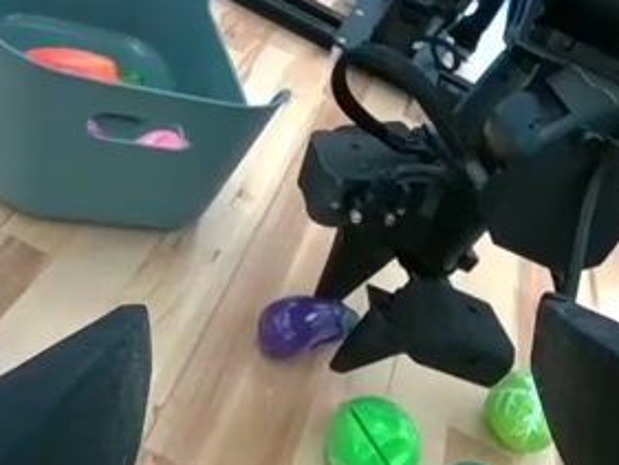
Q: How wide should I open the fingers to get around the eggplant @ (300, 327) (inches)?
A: 1.3 inches
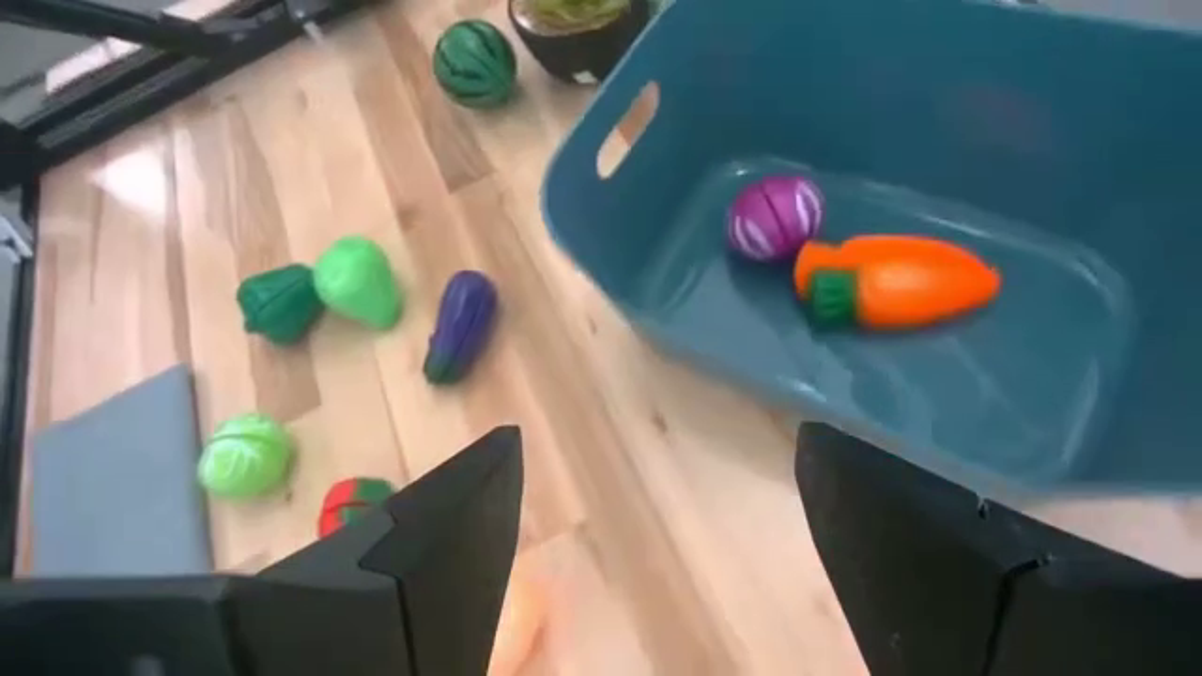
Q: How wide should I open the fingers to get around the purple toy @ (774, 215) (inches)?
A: 2.0 inches
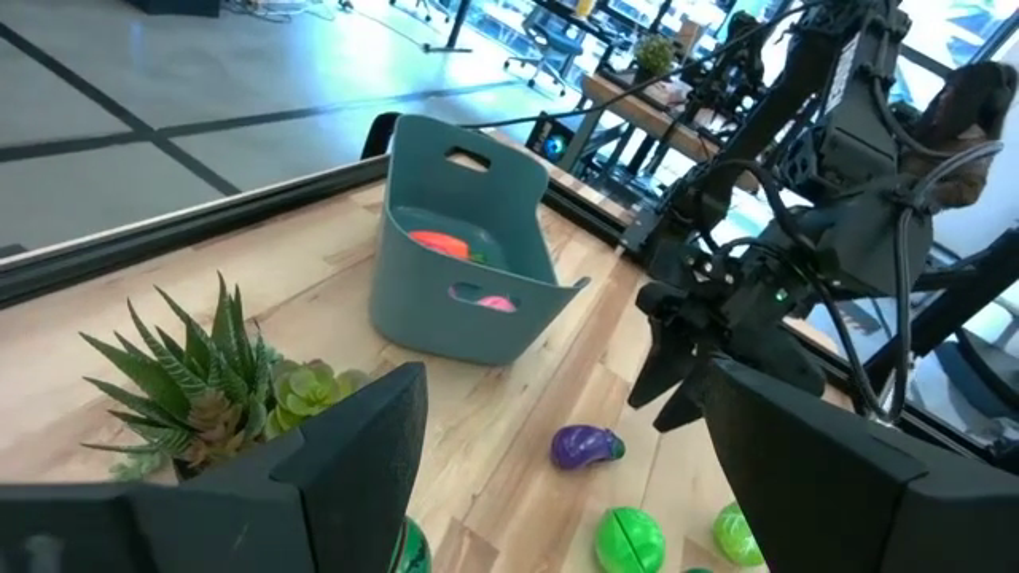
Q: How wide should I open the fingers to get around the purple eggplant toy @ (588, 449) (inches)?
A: 1.4 inches
